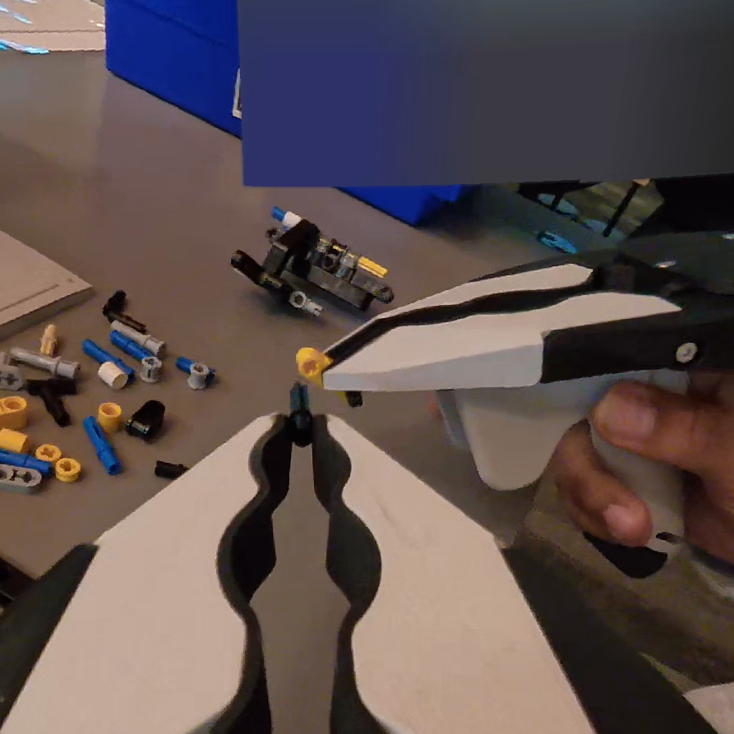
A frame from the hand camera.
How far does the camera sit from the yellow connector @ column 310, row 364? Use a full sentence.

The scene depth at the yellow connector @ column 310, row 364 is 20.7 cm.

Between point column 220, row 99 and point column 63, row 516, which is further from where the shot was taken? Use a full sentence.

Seen from the camera, of point column 63, row 516 and point column 220, row 99 the further one is point column 220, row 99.

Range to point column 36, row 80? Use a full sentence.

From where the picture was taken, point column 36, row 80 is about 46.1 cm away.

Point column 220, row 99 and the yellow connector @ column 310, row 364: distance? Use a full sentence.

The estimated distance from the yellow connector @ column 310, row 364 to point column 220, row 99 is 34.8 cm.

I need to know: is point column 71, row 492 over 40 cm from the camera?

No

